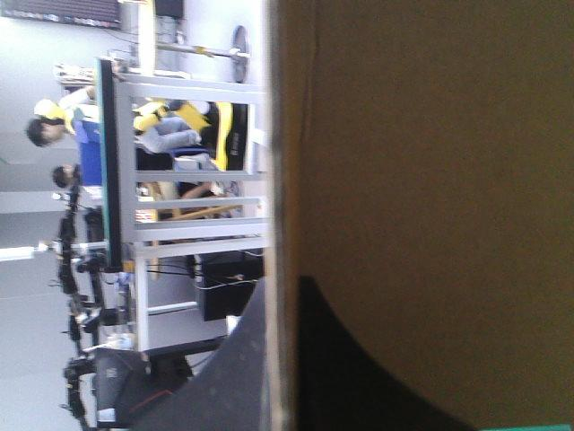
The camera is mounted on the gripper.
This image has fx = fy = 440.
* **which farther the surface at x=77, y=52 or the surface at x=121, y=206:** the surface at x=77, y=52
* **d(the surface at x=143, y=242, the surface at x=19, y=73):** 4.9 m
* **distance from camera to the surface at x=48, y=24:** 5.8 m
* **point-to-point distance the surface at x=77, y=52–the surface at x=48, y=24:** 0.5 m
* **the surface at x=28, y=30 z-depth:** 5.7 m
* **nearer to lens (the surface at x=19, y=73 / the surface at x=388, y=391):** the surface at x=388, y=391
